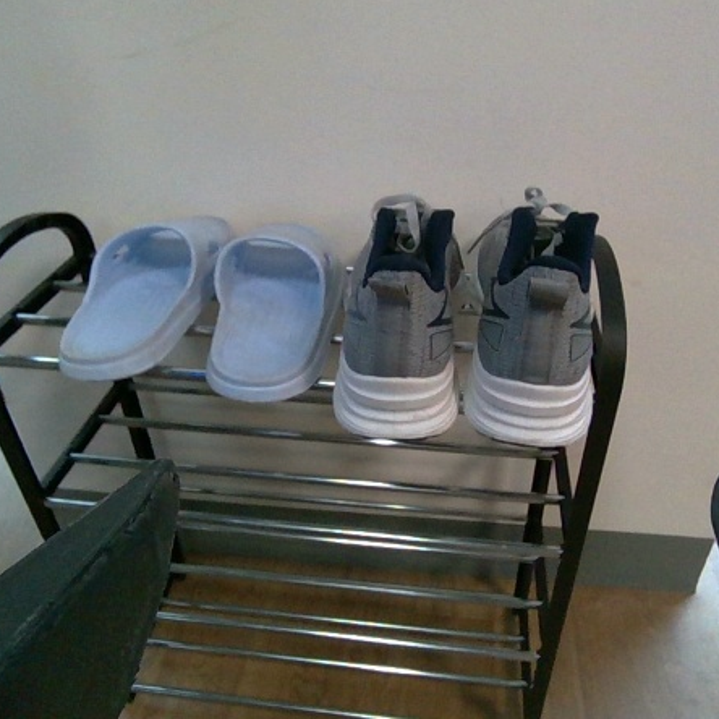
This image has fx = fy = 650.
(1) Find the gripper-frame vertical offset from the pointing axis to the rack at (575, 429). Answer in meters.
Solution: 0.178 meters down
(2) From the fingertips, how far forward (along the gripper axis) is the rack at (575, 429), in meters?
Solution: 0.239 meters
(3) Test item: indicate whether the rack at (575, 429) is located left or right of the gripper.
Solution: right
